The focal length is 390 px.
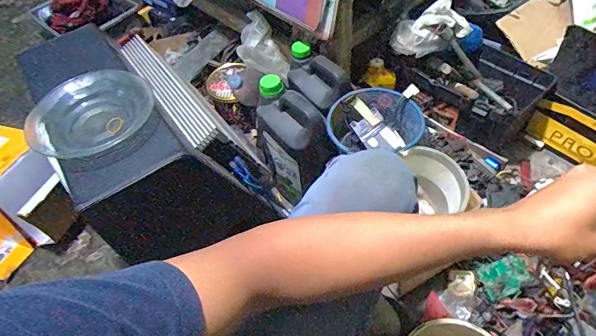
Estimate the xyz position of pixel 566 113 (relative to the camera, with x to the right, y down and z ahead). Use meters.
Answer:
(0.645, -0.131, 0.934)

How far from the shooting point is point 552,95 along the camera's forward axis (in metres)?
0.927

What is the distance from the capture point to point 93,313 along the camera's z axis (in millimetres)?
281

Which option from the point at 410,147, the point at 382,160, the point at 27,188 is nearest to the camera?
the point at 382,160

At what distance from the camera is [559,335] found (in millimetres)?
710

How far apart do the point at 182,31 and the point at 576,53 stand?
4.160ft

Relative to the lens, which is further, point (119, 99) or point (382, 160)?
point (119, 99)

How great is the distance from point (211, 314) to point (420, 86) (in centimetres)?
86.3

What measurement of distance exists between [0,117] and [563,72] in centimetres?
176.7

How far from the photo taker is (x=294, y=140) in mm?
864

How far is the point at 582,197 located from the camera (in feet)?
1.075

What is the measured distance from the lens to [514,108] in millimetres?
964

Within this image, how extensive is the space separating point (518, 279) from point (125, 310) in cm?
77.6

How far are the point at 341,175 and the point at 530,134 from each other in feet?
2.609

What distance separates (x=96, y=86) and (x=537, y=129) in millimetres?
1047

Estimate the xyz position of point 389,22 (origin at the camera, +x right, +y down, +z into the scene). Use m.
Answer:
(0.241, -0.382, 1.022)

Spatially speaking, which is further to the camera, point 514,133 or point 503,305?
point 514,133

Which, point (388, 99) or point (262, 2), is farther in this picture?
point (262, 2)

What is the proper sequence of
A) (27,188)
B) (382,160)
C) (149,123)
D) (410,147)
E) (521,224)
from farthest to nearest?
(27,188) > (410,147) > (149,123) > (382,160) > (521,224)

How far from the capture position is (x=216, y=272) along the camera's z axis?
13.73 inches

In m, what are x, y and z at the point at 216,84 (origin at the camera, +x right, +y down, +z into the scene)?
(-0.239, -0.247, 1.149)

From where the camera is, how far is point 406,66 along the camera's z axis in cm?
100.0

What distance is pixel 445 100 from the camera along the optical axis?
1012mm
